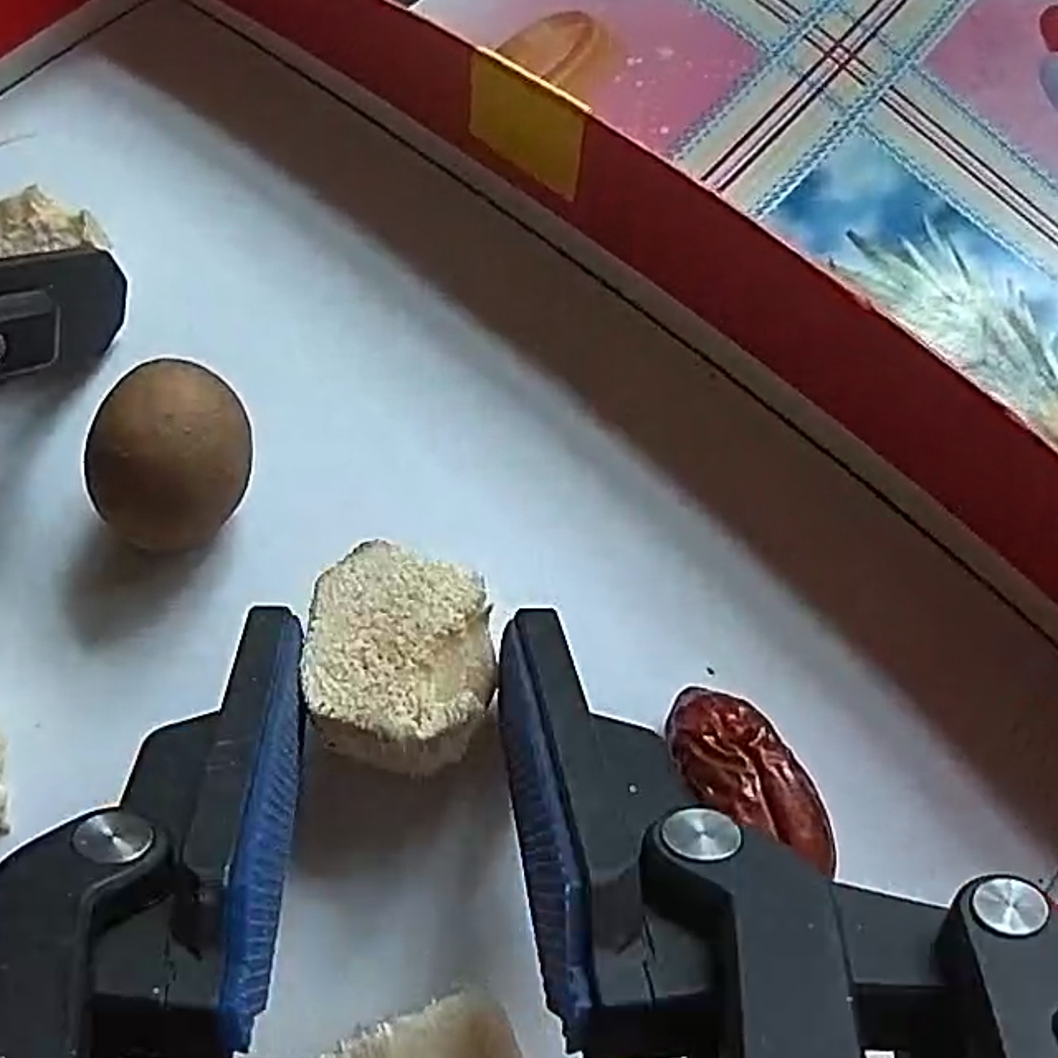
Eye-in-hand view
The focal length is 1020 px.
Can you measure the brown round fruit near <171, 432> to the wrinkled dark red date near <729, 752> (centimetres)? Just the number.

8.1

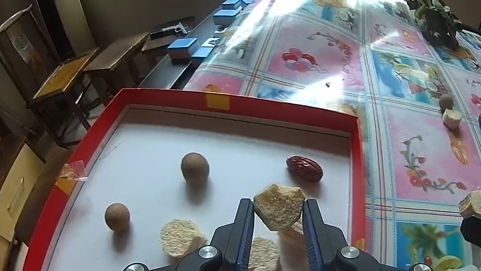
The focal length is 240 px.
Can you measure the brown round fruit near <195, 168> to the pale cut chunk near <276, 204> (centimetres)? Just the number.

9.1

